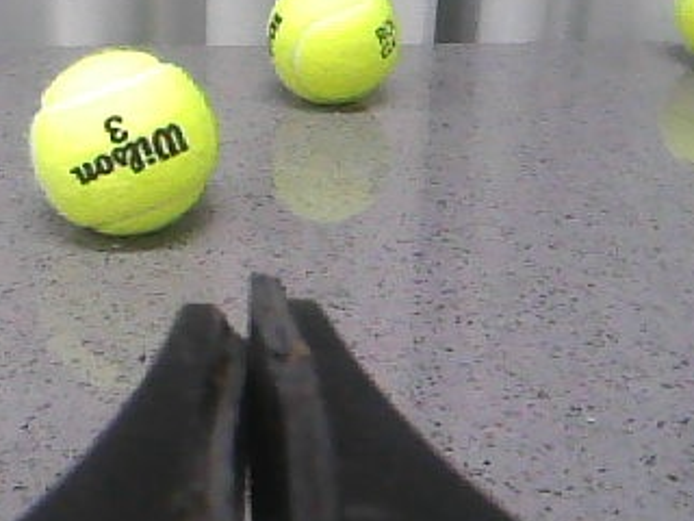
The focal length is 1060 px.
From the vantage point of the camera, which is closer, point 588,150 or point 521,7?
point 588,150

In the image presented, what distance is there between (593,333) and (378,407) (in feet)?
0.85

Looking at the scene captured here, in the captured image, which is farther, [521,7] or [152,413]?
[521,7]

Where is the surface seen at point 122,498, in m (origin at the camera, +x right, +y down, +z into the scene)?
(-0.016, 0.017, 0.079)

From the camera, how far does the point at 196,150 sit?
14.71 inches

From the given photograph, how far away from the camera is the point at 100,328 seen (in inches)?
13.04

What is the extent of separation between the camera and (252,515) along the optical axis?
0.392 ft

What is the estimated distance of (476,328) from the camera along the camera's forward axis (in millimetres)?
343

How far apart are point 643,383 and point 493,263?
80 millimetres

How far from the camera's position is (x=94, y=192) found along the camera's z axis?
1.185ft

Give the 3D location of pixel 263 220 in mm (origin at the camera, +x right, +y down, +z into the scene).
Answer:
(-32, -15, 412)

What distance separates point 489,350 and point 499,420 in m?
0.04

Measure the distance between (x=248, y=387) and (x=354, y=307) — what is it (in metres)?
0.23

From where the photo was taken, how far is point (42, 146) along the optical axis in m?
0.36

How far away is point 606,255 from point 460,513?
32.9 centimetres

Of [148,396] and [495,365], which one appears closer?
[148,396]

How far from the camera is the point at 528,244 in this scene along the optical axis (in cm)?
40.2

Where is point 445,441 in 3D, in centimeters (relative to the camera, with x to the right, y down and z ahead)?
(2.5, 4.6, 28.8)

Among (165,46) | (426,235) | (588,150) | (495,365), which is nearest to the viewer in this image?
(495,365)

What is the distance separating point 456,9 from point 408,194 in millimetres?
290

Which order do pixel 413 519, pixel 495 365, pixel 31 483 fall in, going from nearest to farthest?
pixel 413 519 < pixel 31 483 < pixel 495 365

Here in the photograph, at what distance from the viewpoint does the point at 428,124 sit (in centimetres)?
52.6

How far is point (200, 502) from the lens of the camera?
0.260 ft
